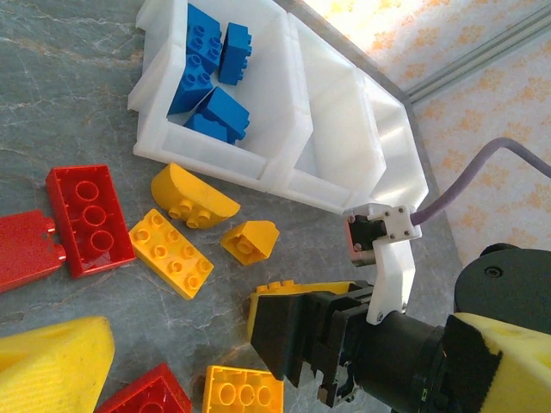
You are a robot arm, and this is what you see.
**Suppose the red lego at pixel column 81, row 191 slid a tiny bit left within the picture. Would its on-screen distance from the yellow brick at pixel column 190, row 200 grow?**
yes

**If a ripple spread out evenly in all directions from the camera, which object would it pass first, the red lego at pixel column 81, row 191 or the blue lego at pixel column 236, row 51?**
the red lego

**If you cropped inward from the left edge of this photo, which would be cut off first, the red lego at pixel column 81, row 191 or the yellow brick at pixel column 190, row 200?**
the red lego

